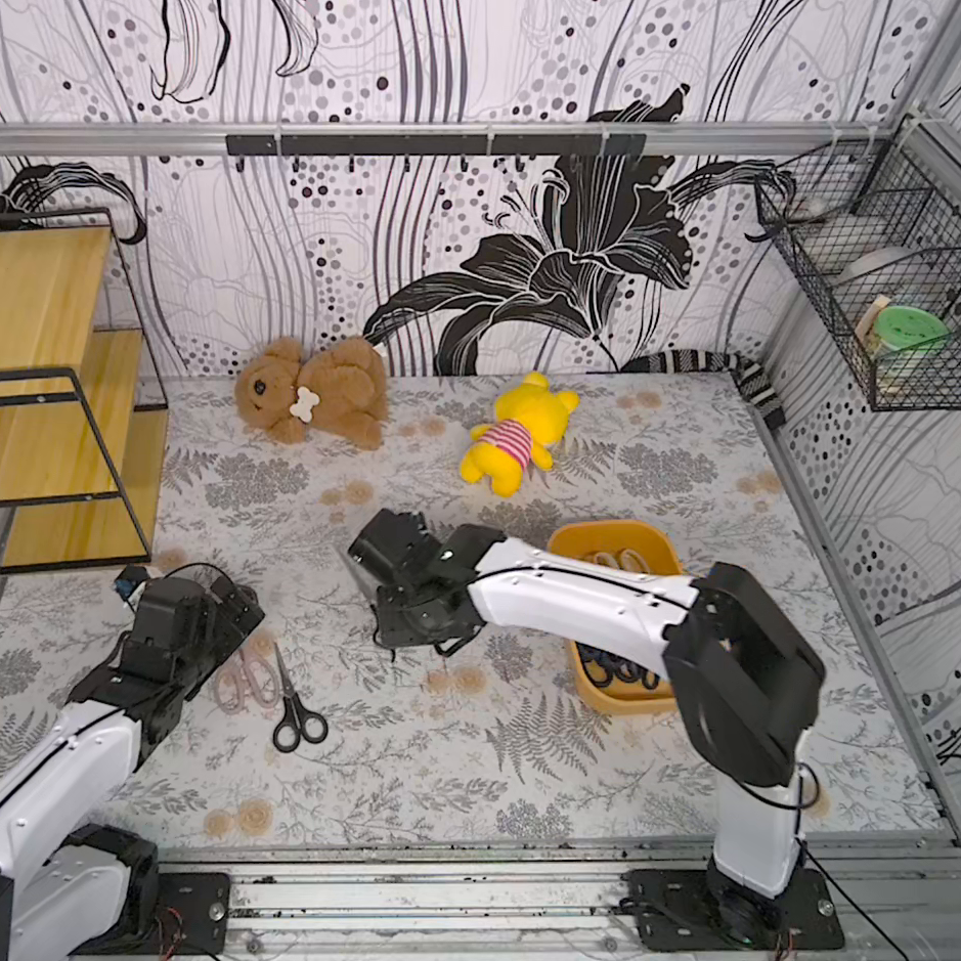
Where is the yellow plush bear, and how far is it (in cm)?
(531, 420), 109.3 cm
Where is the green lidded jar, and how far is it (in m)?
(901, 326), 0.812 m
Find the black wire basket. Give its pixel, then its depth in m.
(935, 299), 0.828 m
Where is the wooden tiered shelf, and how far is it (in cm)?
(36, 330), 80.8 cm
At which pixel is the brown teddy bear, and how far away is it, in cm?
(340, 395), 108.0 cm
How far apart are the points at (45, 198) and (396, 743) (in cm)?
84.5
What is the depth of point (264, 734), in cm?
87.5
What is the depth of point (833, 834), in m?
0.80
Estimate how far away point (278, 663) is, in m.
0.93
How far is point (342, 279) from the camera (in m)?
1.14
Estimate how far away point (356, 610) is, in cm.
97.6
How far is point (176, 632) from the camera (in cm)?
68.7
